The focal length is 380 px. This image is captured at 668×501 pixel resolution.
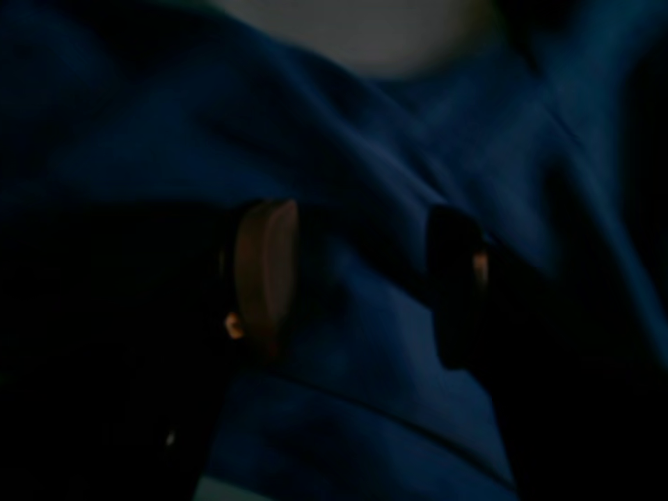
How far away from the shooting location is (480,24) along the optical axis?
143mm

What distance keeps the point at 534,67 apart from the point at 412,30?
0.159ft

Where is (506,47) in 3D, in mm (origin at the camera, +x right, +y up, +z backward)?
(66, 78, -142)

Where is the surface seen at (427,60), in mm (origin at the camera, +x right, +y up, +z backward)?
(36, 73, -144)

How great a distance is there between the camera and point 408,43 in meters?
0.146

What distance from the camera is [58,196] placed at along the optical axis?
0.395ft

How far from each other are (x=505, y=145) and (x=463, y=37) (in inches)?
1.90

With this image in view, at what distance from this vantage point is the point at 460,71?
0.456 ft

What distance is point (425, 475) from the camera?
0.440 ft

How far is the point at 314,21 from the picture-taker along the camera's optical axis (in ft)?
0.479

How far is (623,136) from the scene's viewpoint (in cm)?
13.3

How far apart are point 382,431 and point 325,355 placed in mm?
35

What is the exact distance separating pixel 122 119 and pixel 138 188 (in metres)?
0.021

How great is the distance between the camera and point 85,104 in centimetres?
12.1

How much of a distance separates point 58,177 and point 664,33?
222 mm

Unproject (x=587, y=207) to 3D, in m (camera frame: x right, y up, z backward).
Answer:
(0.091, 0.016, -0.130)

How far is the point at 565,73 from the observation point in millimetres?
139
